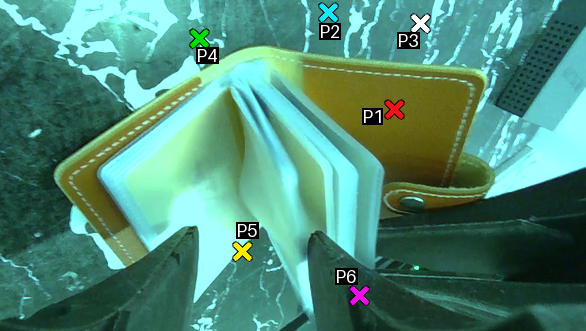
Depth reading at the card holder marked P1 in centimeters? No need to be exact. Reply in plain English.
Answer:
The camera is 15cm from the card holder marked P1.
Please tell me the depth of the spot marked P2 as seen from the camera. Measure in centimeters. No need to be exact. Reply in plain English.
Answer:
I'd say 17cm.
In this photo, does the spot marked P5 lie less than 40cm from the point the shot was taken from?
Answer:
Yes.
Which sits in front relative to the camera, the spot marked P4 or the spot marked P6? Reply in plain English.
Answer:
The spot marked P6 is nearer the lens.
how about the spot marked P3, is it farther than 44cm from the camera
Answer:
No.
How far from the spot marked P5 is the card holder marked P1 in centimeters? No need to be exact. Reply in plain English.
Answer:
My estimate is 12cm.
